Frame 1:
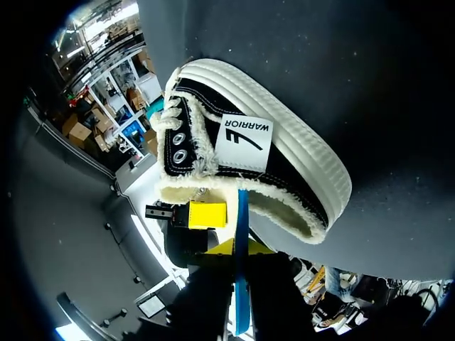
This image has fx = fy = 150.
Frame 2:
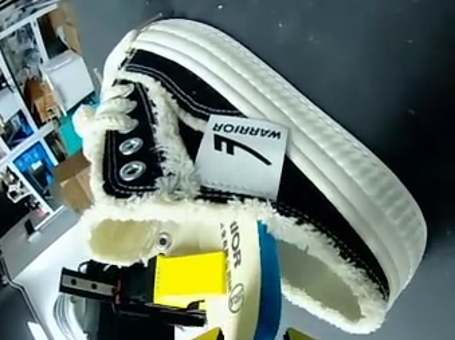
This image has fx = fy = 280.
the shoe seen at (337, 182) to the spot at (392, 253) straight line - 0.035 m
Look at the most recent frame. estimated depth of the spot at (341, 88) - 0.113 m
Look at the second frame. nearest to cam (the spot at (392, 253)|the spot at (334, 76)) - the spot at (392, 253)
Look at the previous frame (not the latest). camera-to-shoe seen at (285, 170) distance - 0.092 m
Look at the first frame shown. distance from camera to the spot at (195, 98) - 0.114 m
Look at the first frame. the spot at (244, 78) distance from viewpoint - 0.106 m
